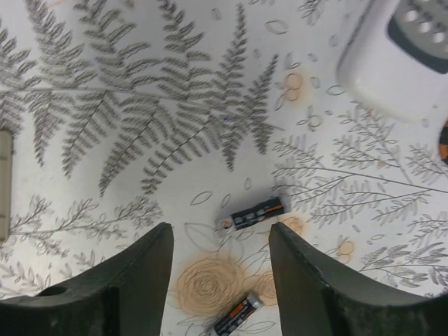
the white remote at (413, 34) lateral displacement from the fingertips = 3.6 inches right
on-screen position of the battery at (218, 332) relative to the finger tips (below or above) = below
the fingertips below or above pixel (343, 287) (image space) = above
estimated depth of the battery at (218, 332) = 8.0 inches
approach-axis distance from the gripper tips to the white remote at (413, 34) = 2.9 inches
